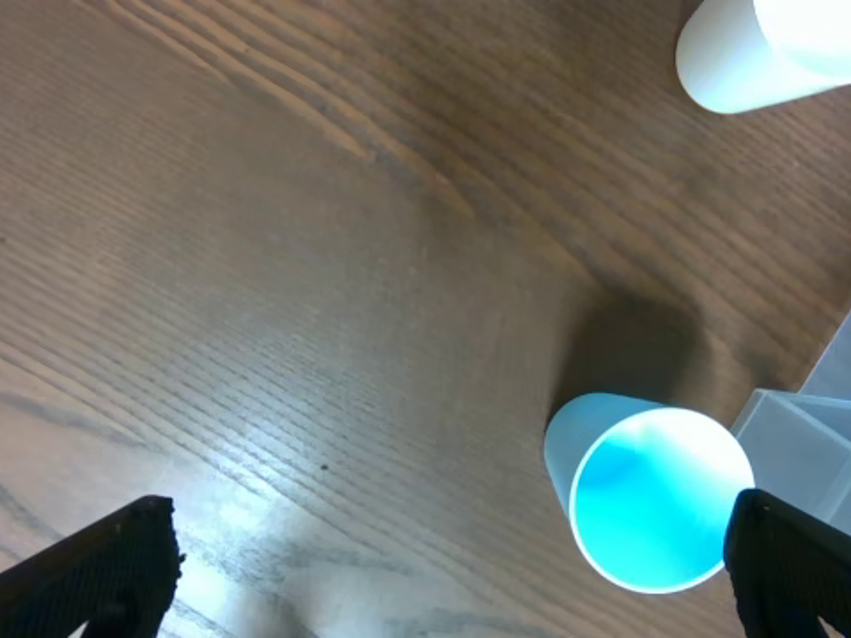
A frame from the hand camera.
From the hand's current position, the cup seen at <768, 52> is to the right.
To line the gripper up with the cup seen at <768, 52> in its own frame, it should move 0.129 metres to the right and 0.068 metres up.
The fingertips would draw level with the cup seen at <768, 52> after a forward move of 0.176 metres.
